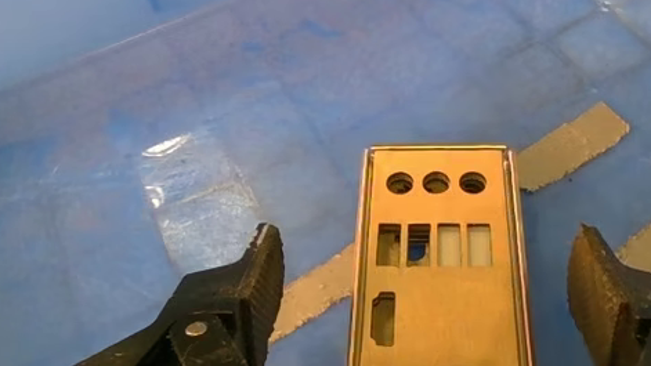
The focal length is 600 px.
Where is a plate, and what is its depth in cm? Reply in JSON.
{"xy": [440, 330], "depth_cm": 16.0}
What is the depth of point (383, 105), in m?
0.23
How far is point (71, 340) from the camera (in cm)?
18.6
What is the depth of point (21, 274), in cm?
20.2
